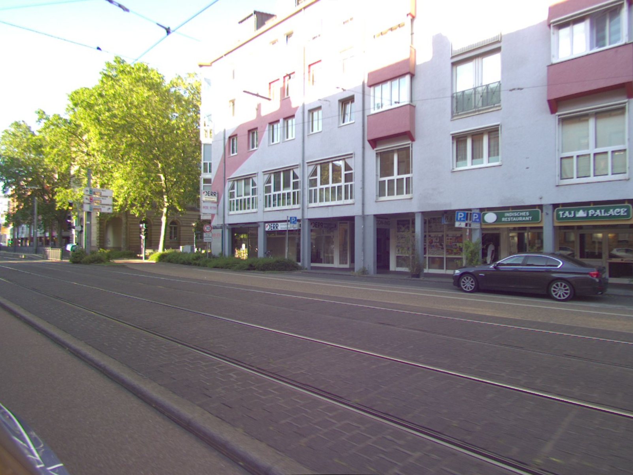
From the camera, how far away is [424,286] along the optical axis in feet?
54.3

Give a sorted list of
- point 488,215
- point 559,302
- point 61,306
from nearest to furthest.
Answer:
point 61,306, point 559,302, point 488,215

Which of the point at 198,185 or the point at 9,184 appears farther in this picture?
the point at 9,184

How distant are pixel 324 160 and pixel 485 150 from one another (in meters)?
9.21

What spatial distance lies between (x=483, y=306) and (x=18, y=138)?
7040cm

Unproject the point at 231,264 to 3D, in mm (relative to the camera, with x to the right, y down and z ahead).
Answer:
(-5403, 1654, 25609)

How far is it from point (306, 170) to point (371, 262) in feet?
23.5

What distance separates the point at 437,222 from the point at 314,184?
8.03 m

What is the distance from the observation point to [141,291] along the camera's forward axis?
1257 cm

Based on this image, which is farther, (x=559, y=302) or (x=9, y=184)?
(x=9, y=184)

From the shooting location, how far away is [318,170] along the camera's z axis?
76.4ft

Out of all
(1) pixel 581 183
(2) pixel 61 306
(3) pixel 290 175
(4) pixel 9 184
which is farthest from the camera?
(4) pixel 9 184

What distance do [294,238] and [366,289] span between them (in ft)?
48.0

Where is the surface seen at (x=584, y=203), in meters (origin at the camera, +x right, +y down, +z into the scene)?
(9.69, -1.19, 13.79)

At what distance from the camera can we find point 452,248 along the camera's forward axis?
20.3 metres

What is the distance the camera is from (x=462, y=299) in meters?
12.3

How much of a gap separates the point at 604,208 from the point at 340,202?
486 inches

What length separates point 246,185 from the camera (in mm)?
28605

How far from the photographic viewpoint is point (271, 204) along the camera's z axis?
86.6 feet

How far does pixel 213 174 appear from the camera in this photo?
3163 centimetres

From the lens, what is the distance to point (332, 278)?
2127 cm

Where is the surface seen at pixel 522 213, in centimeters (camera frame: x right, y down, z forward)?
(808, -93, 1513)
